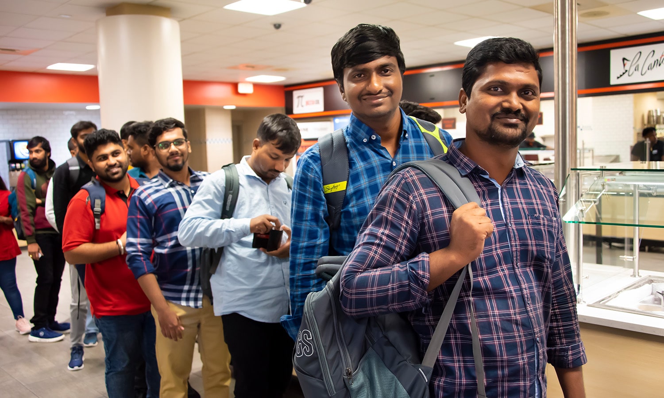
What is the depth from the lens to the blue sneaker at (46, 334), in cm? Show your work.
Edge pixels: (28, 335), (64, 335)
True size across the line of sight ≈ 31.6 cm
Size in pixels = 64 − 28 = 36 px
Focal length ≈ 520 px
Depth = focal length × true size / size in pixels = 520 × 31.6 / 36 = 456.4 cm
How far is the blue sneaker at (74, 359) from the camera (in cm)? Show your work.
Edge pixels: (76, 345), (76, 370)
True size across the line of sight ≈ 19.0 cm
Size in pixels = 370 − 345 = 25 px
Depth = focal length × true size / size in pixels = 520 × 19.0 / 25 = 395.2 cm
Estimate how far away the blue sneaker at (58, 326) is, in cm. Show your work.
Edge pixels: (49, 325), (70, 328)
True size across the line of sight ≈ 19.7 cm
Size in pixels = √((70 − 49)² + (328 − 325)²) = 21 px
Depth = focal length × true size / size in pixels = 520 × 19.7 / 21 = 487.8 cm
